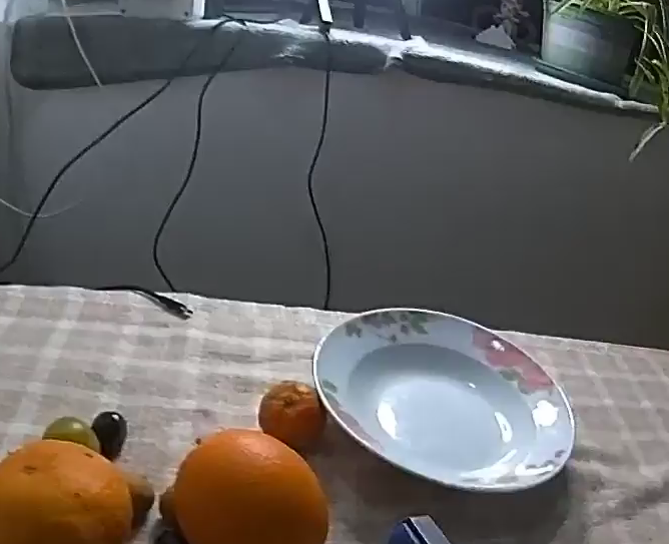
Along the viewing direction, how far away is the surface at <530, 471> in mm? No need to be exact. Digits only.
345
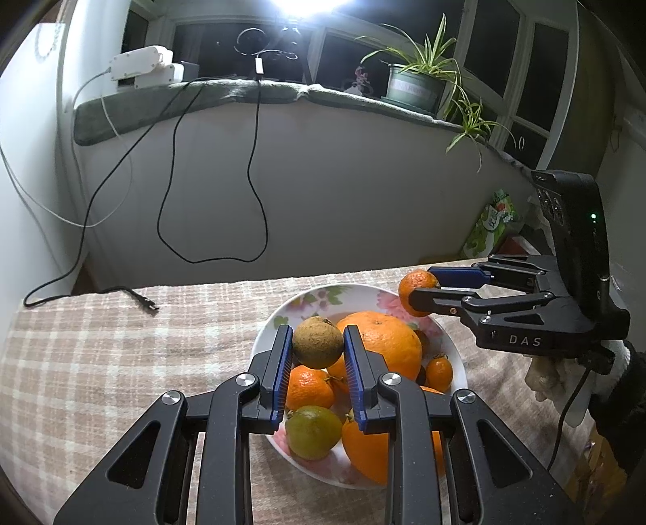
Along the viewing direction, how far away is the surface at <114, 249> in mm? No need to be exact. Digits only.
409
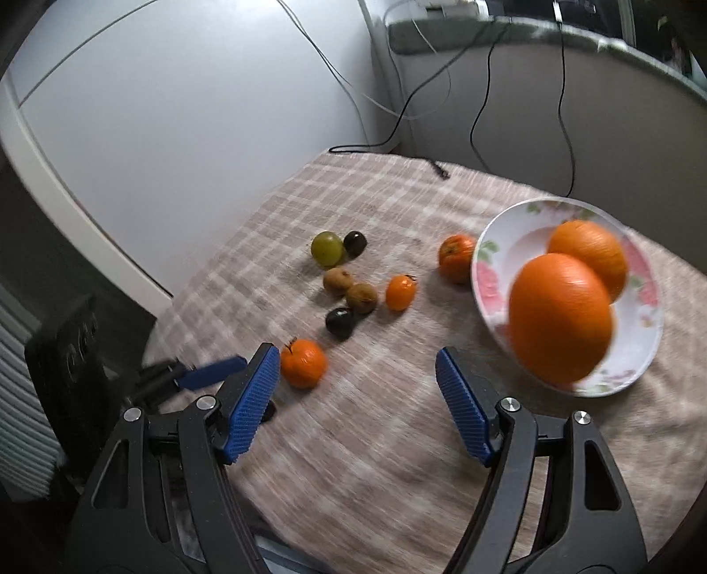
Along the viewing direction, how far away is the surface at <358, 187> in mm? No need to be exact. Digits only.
346
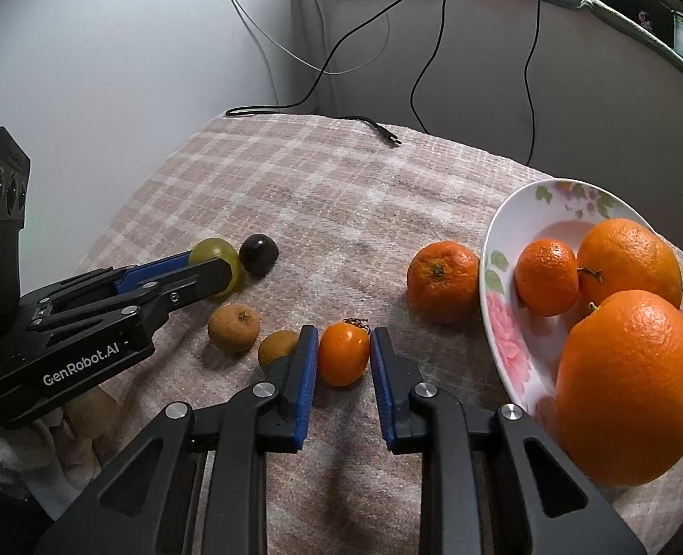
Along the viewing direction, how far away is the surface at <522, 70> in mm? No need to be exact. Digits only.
286
